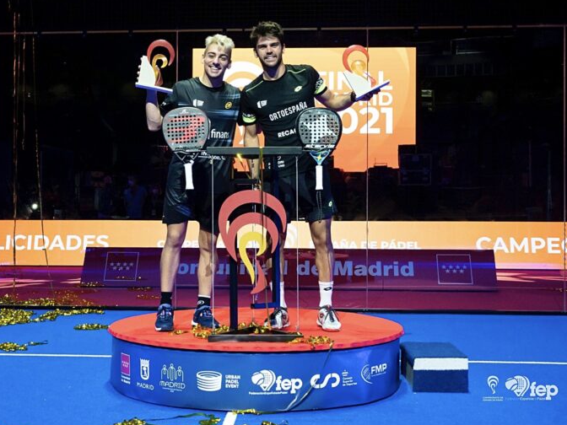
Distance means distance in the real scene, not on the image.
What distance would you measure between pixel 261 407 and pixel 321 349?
380 millimetres

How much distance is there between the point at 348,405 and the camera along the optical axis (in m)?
3.36

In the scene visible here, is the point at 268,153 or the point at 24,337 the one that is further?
the point at 24,337

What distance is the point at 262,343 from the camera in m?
3.30

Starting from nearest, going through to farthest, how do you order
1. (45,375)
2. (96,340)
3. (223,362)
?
(223,362) < (45,375) < (96,340)

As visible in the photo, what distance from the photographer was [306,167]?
3892 mm

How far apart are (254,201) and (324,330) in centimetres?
78

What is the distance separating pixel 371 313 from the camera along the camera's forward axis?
6569 millimetres

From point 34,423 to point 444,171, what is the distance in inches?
216

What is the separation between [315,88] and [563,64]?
3970mm

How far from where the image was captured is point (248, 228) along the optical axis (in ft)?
17.7

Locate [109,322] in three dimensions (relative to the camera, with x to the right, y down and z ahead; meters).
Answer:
(-1.45, 0.92, 5.89)

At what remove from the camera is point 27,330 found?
18.0ft

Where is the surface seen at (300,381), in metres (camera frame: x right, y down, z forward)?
(0.08, 0.77, 3.24)

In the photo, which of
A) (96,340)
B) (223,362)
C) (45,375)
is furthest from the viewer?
(96,340)

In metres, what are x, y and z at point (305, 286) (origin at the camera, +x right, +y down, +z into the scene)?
(0.22, 0.73, 7.02)

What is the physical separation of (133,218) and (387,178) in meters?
2.70

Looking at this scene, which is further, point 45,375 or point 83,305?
point 83,305

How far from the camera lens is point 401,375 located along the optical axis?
4.00 metres

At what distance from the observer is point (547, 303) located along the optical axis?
6810 mm

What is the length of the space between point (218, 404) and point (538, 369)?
199 cm

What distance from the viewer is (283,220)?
3552 mm

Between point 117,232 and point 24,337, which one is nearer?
point 24,337
